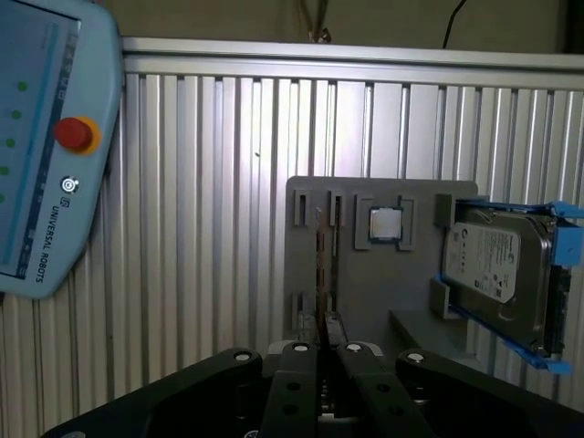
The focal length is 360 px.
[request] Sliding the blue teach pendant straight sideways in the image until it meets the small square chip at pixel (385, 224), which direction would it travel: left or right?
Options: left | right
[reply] right
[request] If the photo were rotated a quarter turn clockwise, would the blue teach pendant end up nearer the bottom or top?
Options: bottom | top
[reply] top
